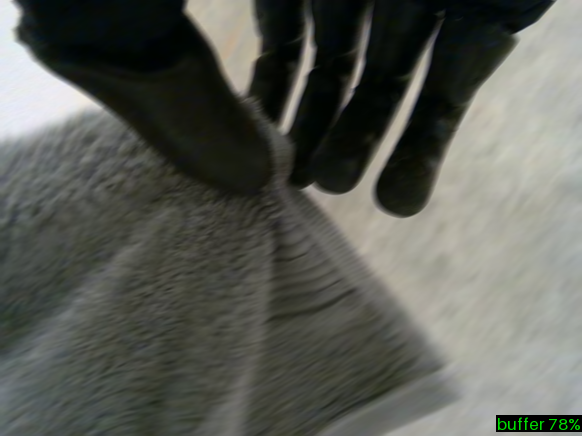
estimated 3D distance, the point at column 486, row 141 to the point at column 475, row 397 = 0.346 m
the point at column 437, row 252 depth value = 0.506 m
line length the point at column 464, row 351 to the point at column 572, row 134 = 0.318 m
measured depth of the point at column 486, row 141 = 0.503 m
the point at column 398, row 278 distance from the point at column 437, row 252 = 0.066 m
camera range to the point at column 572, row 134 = 0.462 m
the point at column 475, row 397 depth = 0.459 m
